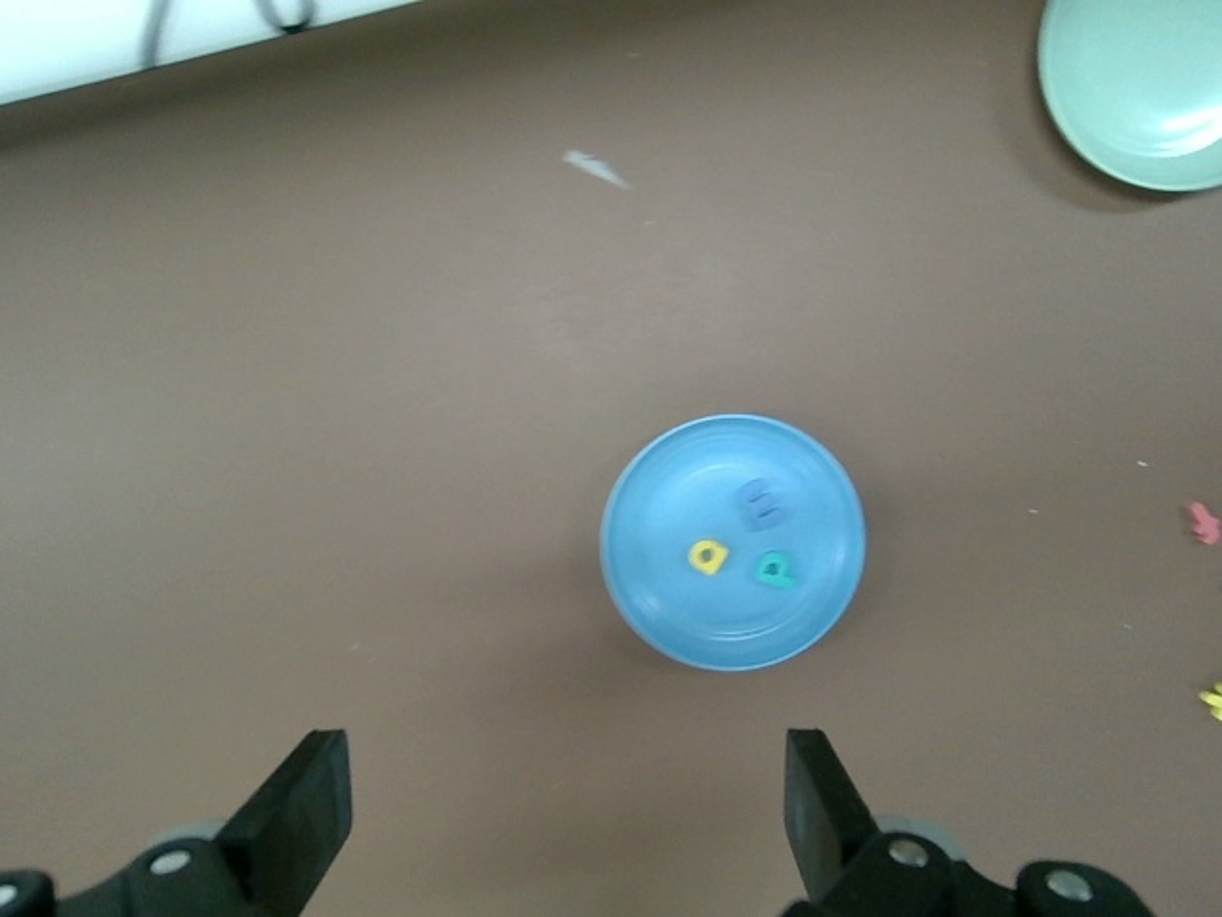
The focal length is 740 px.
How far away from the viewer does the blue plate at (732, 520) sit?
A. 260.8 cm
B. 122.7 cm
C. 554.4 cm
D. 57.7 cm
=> D.
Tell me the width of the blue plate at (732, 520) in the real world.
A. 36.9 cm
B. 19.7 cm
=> B.
